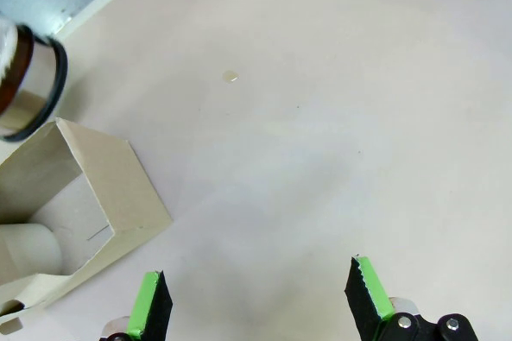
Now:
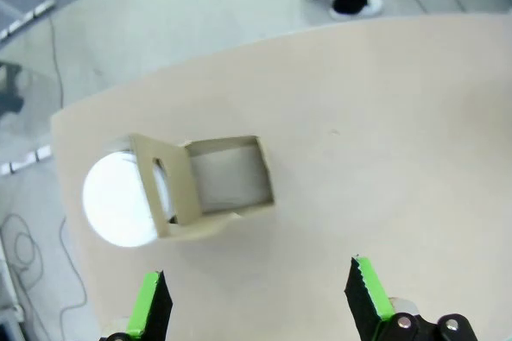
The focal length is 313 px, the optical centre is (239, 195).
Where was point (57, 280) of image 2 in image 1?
out of view
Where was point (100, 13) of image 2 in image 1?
hidden
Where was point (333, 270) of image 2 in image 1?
[318, 298]
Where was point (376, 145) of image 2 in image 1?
[302, 63]
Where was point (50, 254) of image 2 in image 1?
out of view
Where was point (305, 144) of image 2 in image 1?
[187, 111]
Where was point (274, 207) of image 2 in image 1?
[175, 230]
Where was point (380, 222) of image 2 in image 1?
[366, 182]
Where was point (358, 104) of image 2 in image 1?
[249, 19]
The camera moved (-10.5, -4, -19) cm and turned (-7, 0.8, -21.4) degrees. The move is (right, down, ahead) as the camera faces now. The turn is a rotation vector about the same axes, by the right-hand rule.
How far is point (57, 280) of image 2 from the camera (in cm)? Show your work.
Match in image 1: out of view, so can't triangulate
Depth by eye ≈ 147.9 cm
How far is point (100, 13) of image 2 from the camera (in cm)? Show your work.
Match in image 1: hidden, so can't triangulate
Depth by eye ≈ 140.0 cm
